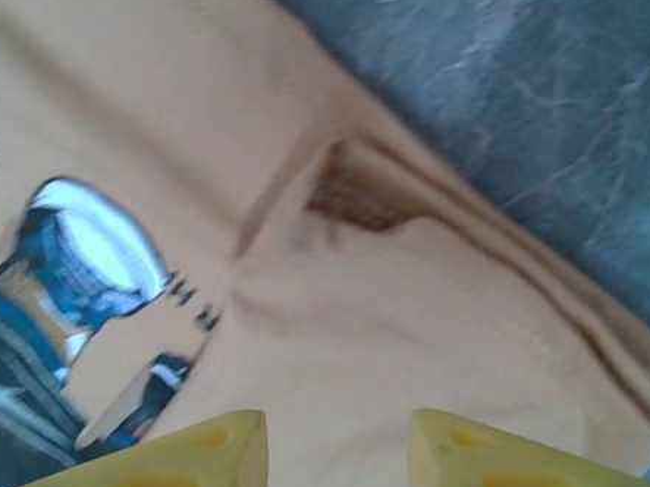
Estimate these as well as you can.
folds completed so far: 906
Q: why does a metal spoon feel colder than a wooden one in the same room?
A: metal conducts heat away from your hand faster than wood does.
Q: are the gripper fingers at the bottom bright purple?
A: no, they're yellow
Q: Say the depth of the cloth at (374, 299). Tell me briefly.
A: The cloth at (374, 299) sits about 14.3 cm away.
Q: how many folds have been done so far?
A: 906 folds have been completed so far.
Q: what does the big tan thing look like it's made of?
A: it looks like soft fabric, with folds and creases in it.
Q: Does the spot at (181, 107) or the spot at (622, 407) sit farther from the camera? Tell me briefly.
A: The spot at (181, 107), it's more distant.
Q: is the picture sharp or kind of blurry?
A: pretty blurry
